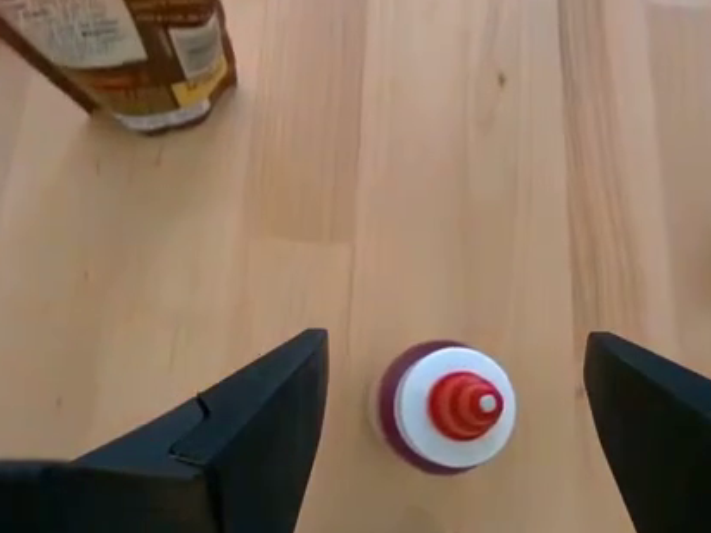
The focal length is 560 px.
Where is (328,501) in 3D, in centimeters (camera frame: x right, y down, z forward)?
(-0.9, 8.7, 21.1)

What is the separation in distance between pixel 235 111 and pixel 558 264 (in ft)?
0.511

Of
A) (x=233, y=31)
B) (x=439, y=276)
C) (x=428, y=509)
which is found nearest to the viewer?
(x=428, y=509)

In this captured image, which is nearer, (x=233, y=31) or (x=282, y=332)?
(x=282, y=332)

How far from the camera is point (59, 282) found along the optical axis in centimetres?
22.7

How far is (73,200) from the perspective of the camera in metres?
0.235

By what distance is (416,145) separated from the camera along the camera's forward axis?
247mm

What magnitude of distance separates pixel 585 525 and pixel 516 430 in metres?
0.044

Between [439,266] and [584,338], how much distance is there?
0.225 ft

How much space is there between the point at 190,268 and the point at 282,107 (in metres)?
0.080

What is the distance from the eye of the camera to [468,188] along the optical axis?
0.797ft

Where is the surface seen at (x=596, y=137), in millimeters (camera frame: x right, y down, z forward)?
(113, -61, 252)

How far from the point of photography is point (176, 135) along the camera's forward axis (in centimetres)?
24.4

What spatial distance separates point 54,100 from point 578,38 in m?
0.242

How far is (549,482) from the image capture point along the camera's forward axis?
21.4 cm

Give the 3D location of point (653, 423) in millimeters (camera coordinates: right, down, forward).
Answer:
(43, 23, 78)

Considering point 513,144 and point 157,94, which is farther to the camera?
point 513,144

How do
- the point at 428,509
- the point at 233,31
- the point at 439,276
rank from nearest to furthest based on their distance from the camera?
1. the point at 428,509
2. the point at 439,276
3. the point at 233,31

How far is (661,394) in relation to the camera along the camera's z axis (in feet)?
0.248

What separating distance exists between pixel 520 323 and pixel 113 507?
205 millimetres

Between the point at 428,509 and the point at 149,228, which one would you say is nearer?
the point at 428,509

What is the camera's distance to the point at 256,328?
0.739 ft

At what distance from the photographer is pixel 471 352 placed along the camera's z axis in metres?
0.134
